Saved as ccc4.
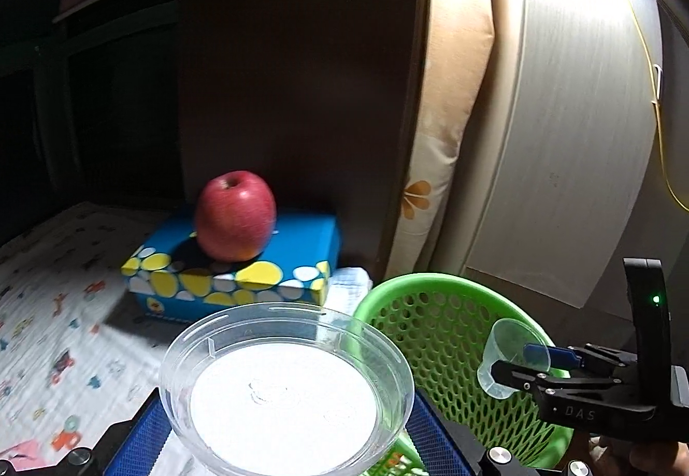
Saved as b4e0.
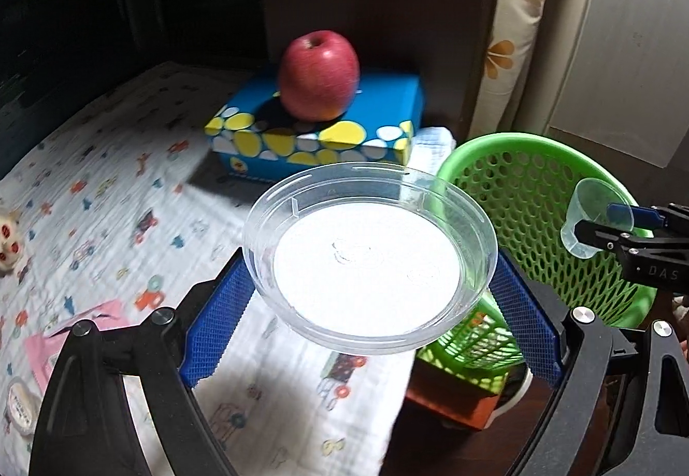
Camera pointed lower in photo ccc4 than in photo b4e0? No
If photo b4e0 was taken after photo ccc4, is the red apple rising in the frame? Yes
